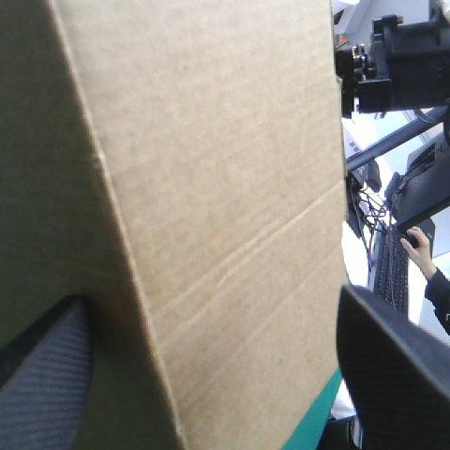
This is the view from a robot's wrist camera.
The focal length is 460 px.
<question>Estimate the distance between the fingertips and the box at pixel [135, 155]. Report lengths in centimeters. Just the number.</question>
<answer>4.8</answer>
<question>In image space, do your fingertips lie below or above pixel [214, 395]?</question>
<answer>above</answer>
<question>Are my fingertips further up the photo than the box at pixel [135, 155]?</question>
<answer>no</answer>
